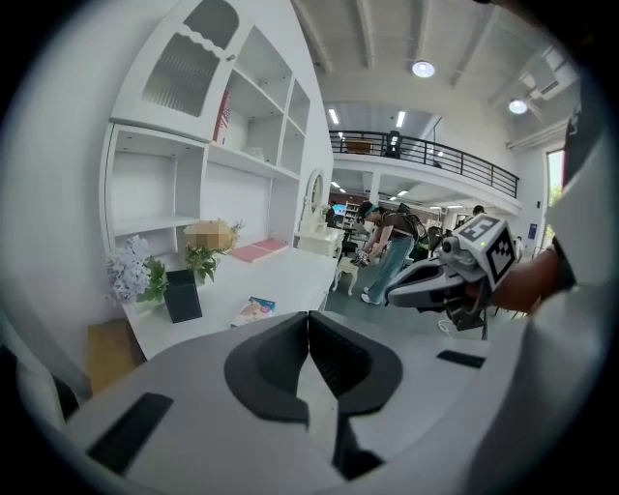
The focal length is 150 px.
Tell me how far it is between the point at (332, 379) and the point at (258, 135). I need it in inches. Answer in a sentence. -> The direct distance between the point at (332, 379) and the point at (258, 135) works out to 39.0 in.
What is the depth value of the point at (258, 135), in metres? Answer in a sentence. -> From where the picture was taken, the point at (258, 135) is about 0.697 m away.
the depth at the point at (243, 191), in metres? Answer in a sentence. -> The camera sees the point at (243, 191) at a depth of 0.832 m.
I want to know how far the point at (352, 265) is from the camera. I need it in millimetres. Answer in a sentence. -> The point at (352, 265) appears at a camera distance of 1862 mm.
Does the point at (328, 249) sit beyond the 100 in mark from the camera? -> No.
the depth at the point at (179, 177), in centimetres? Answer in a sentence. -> The range from the camera to the point at (179, 177) is 42.6 cm.
